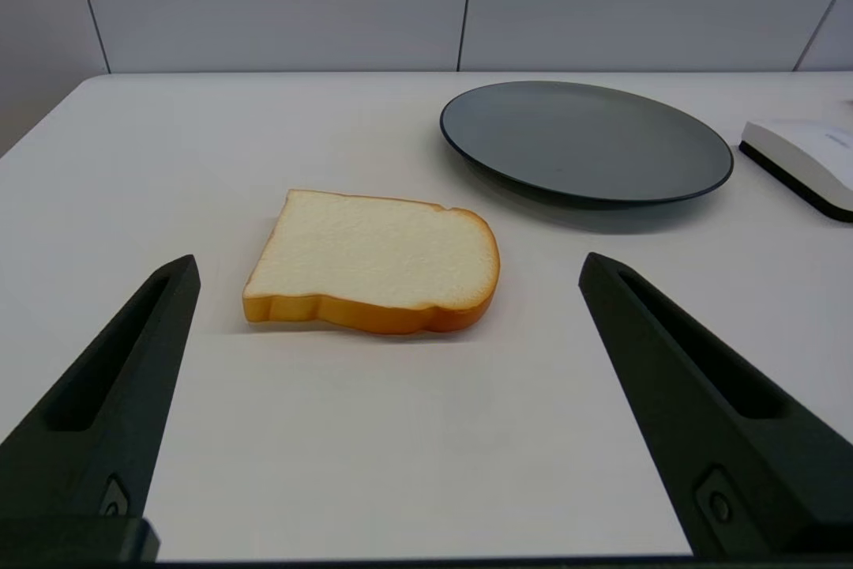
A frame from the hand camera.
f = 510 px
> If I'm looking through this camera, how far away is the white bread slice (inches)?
about 11.3 inches
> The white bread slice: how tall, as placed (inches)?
about 0.9 inches
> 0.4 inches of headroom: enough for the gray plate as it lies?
no
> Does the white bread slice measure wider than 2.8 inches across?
yes
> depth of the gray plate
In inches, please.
about 17.1 inches
